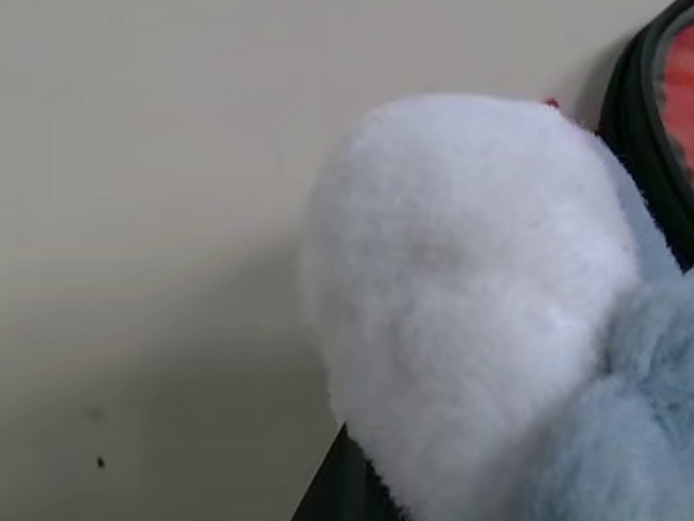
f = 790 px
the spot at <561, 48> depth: 22 centimeters
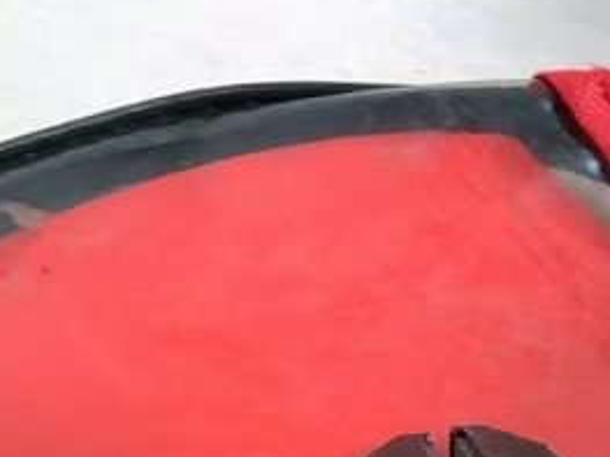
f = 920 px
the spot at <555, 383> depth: 11 centimeters
